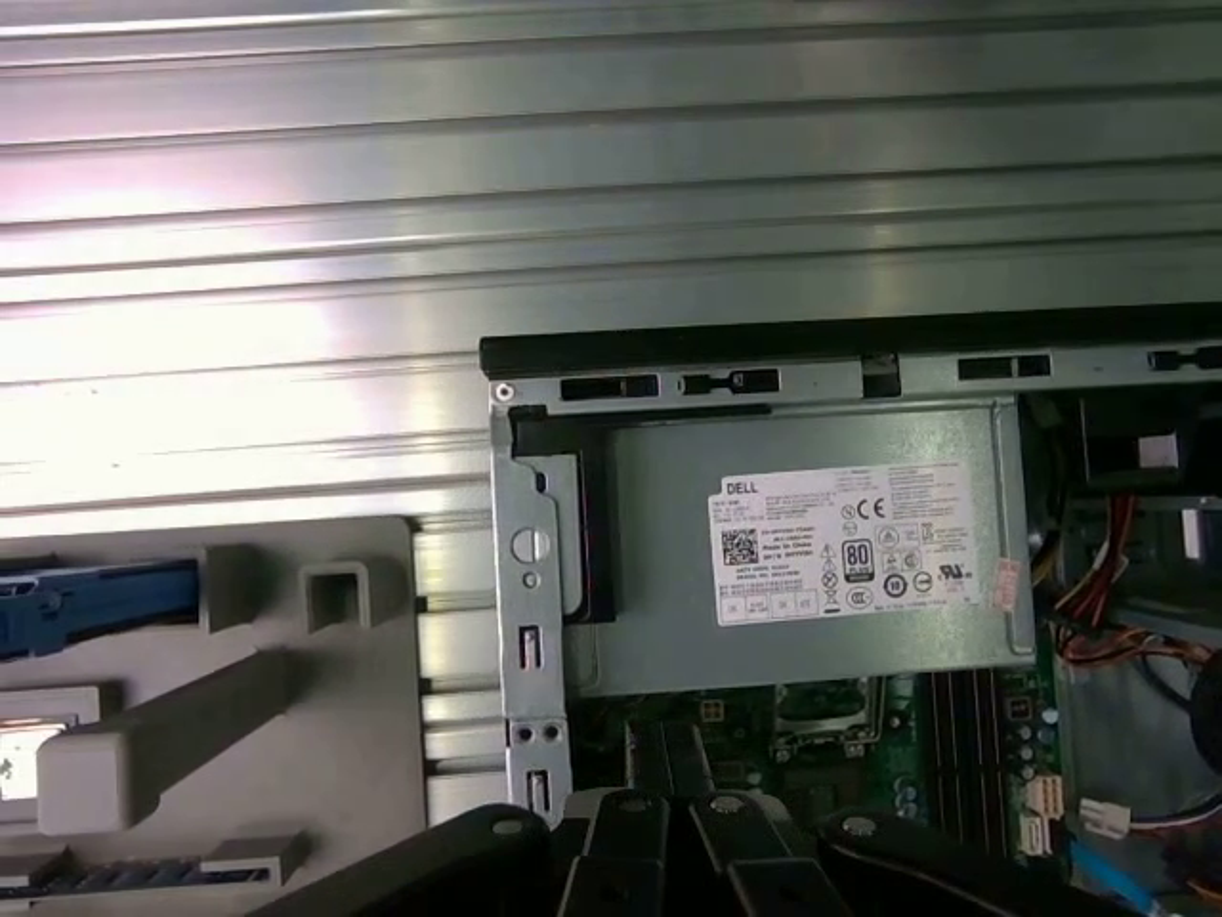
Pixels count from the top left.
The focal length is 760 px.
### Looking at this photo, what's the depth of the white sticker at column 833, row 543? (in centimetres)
22

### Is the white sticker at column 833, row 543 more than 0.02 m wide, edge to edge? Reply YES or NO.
YES

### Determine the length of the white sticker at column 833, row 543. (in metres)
0.08

